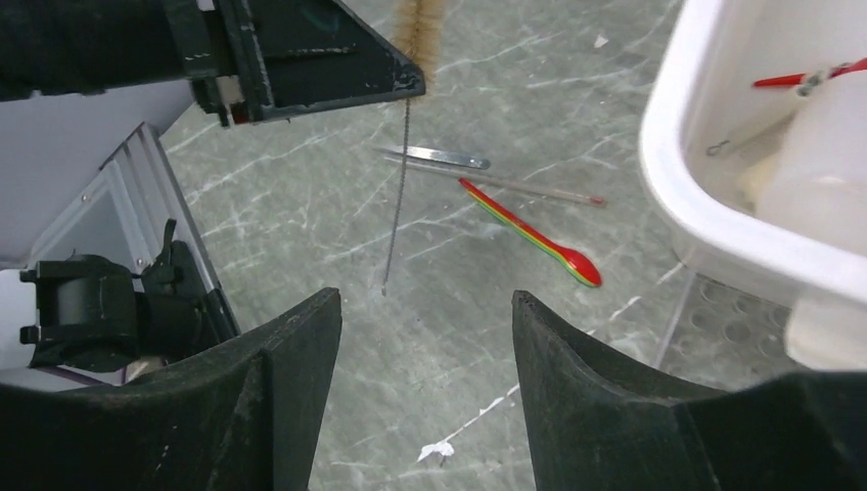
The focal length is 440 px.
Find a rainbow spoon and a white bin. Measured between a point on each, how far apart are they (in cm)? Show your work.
Rainbow spoon: at (573, 260), depth ≈ 33.1 cm
White bin: at (744, 41), depth ≈ 32.4 cm
Offset in the image plane ≈ 20.5 cm
Depth offset = 33.1 - 32.4 = 0.7 cm
Straight-line distance = sqrt(offset in the image plane^2 + depth offset^2) = sqrt(20.5^2 + 0.7^2) = 20.5 cm
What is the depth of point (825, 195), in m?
0.217
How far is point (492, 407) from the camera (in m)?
0.339
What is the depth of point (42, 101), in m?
0.496
